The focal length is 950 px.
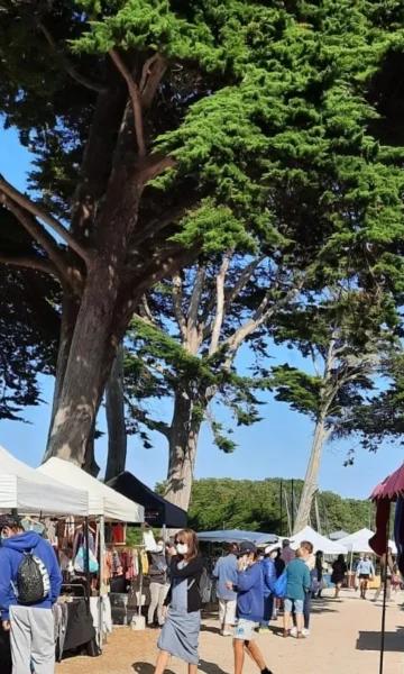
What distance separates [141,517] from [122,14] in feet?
27.2

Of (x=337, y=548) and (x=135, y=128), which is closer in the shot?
(x=135, y=128)

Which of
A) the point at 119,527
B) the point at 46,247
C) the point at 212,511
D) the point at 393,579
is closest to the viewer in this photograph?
the point at 46,247

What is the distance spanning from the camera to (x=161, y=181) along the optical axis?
46.9 feet

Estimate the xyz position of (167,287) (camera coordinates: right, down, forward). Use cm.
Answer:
(-106, -154, 2933)

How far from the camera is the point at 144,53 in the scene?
1505 cm

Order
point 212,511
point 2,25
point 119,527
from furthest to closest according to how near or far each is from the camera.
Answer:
1. point 212,511
2. point 119,527
3. point 2,25

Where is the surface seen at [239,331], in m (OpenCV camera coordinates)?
(1.13, -0.15, 28.59)

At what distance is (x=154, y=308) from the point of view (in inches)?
1228

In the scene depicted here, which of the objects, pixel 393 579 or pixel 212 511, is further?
pixel 212 511

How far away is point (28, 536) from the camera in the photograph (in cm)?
834

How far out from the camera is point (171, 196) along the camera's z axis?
1909 centimetres

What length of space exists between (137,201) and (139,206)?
166 cm

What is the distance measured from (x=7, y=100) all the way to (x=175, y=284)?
40.6 feet

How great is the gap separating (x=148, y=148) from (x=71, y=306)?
3674 mm

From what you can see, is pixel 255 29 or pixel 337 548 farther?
pixel 337 548

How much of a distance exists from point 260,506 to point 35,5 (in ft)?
176

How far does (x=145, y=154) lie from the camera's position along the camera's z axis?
17.4 m

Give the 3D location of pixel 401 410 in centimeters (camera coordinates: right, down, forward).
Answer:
(836, 309, 3988)

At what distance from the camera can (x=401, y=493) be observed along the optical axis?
30.3ft

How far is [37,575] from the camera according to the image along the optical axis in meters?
8.11

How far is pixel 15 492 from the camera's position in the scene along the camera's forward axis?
9359mm

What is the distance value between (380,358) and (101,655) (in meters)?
26.7
